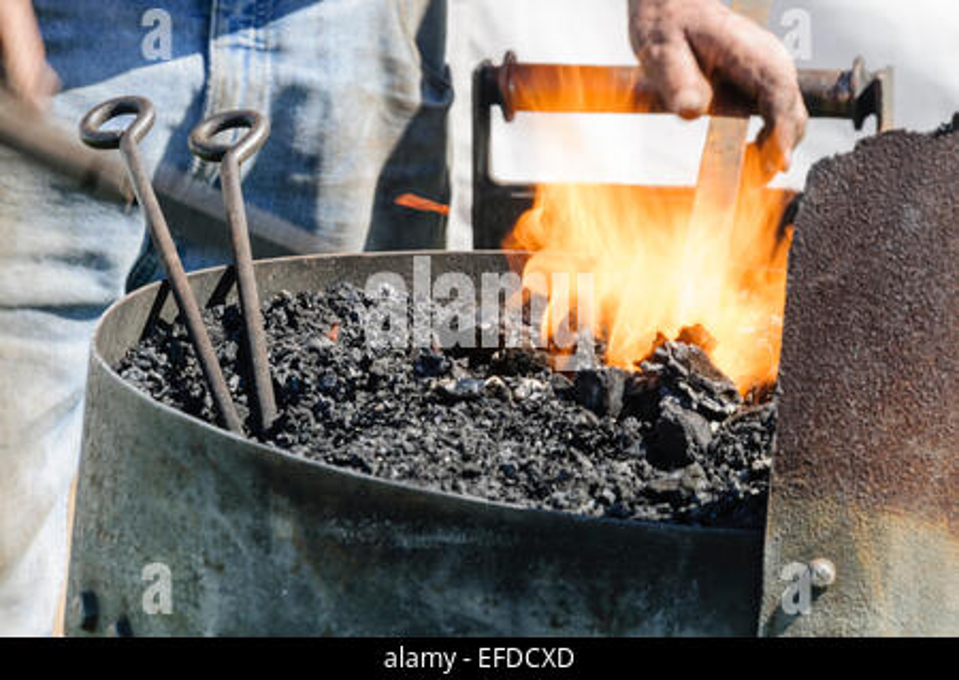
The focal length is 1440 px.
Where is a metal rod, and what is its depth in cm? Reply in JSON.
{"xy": [158, 233], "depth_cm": 89.8}
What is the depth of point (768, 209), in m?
1.224
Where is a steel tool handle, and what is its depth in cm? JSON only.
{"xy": [644, 99], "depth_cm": 117.5}
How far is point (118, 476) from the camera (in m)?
0.834
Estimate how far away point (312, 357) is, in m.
0.964
